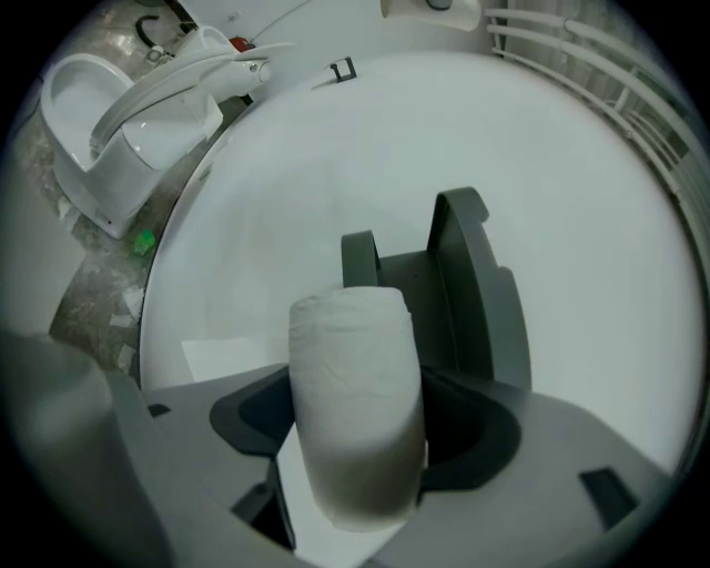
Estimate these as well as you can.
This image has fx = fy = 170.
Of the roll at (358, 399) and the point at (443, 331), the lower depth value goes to the roll at (358, 399).
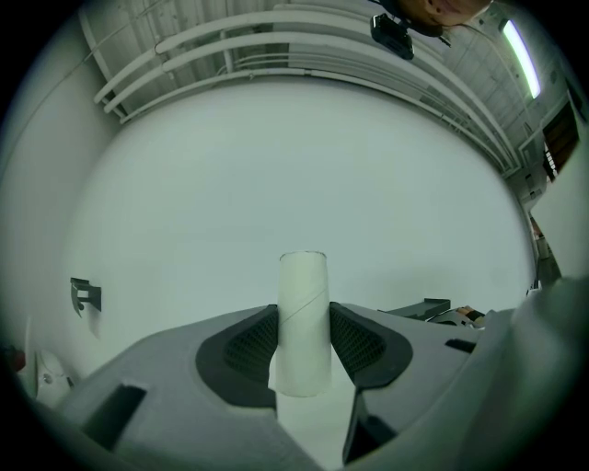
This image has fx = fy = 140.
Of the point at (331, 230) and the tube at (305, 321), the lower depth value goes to the tube at (305, 321).
